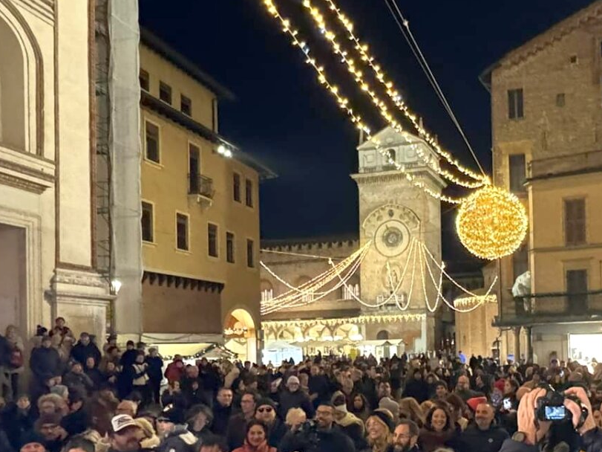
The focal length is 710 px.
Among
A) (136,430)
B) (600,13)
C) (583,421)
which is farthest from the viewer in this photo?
(600,13)

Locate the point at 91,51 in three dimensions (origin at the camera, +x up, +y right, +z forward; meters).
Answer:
(3.79, -4.52, 18.16)

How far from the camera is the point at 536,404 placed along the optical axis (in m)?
2.56

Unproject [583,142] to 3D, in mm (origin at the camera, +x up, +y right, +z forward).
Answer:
(3584, 11878, 29154)

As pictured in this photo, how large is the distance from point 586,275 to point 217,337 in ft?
44.0

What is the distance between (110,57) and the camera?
19.4 m

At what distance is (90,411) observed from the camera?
25.6ft

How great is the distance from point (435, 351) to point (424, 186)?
866 centimetres

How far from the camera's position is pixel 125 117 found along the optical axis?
19.2 metres

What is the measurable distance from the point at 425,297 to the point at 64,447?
32802 mm

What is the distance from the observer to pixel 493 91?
1269 inches

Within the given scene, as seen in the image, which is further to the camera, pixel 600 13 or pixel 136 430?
pixel 600 13

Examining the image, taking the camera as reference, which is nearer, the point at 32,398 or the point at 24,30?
the point at 32,398

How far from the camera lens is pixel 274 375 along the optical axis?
44.5ft

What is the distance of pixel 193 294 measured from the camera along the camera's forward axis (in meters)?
26.6

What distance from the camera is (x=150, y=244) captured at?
24088 mm

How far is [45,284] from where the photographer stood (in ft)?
52.3

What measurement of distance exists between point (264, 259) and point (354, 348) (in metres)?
10.7

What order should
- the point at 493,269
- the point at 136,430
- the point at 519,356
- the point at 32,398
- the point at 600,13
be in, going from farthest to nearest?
the point at 493,269, the point at 600,13, the point at 519,356, the point at 32,398, the point at 136,430

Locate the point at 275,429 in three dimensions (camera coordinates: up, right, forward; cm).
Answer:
(-199, -25, 695)

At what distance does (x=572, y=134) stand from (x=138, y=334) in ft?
66.2

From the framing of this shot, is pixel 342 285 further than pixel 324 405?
Yes

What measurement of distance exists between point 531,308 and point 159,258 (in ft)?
42.9
